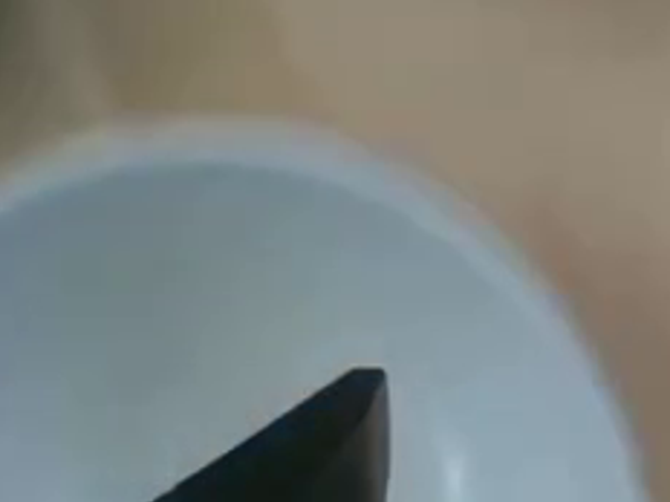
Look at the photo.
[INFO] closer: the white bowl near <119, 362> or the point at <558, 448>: the point at <558, 448>
